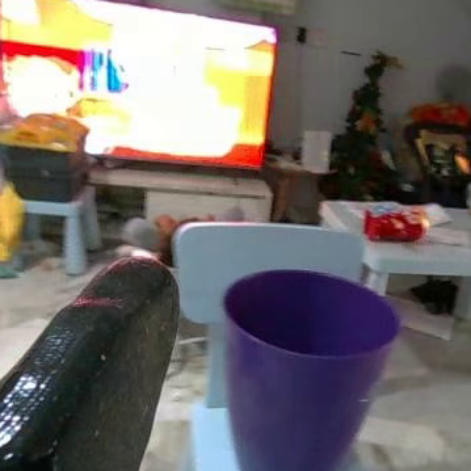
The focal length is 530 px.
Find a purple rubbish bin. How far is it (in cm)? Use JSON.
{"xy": [308, 335], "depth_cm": 94.3}
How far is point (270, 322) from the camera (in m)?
0.918
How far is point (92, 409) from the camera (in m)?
0.064
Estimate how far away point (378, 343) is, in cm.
85.6
